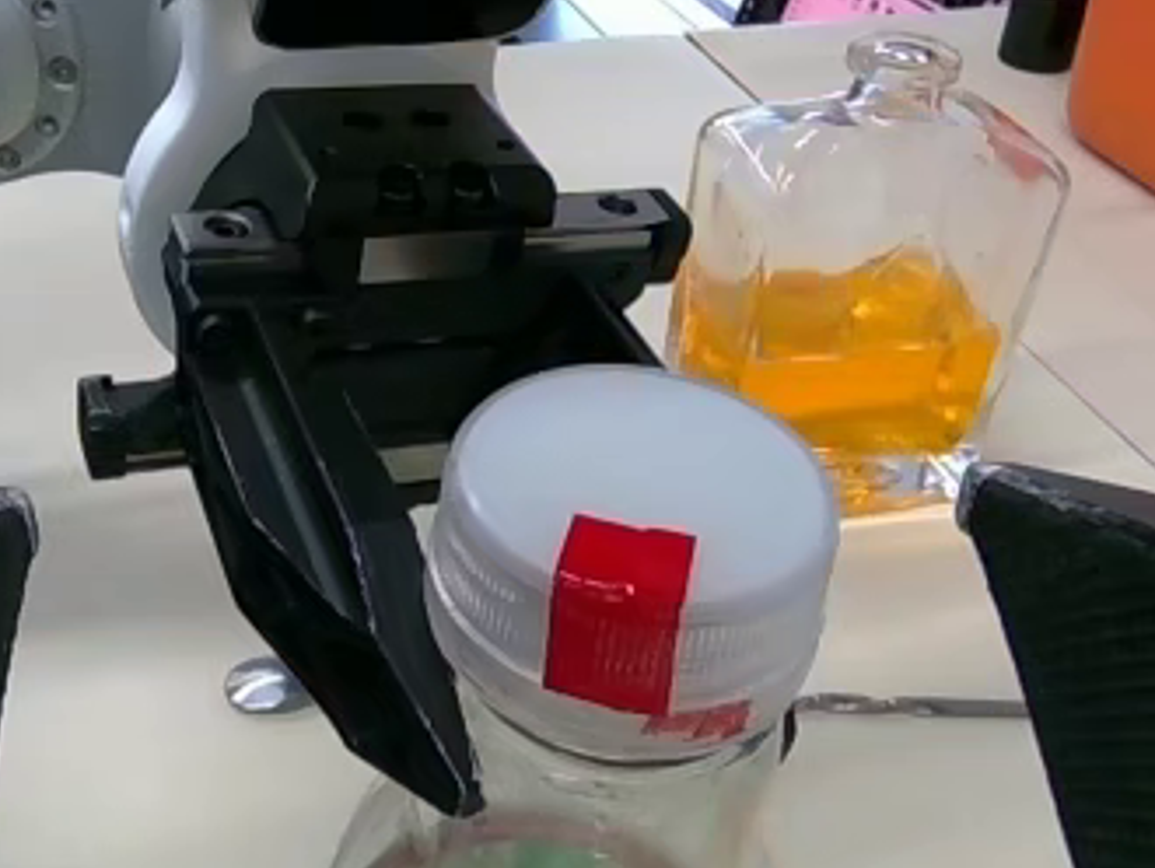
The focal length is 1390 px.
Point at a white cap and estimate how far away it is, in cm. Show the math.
Position in the image: (631, 519)
Endpoints: (436, 526), (824, 600)
Size in pixels = √((824 - 436)² + (600 - 526)²) = 395 px
Physical size ≈ 3.2 cm
Distance = focal length · physical size / size in pixels = 1390 · 3.2 / 395 = 11.3 cm
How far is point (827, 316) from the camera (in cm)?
38.4
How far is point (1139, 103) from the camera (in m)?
0.590
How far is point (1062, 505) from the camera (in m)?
0.089
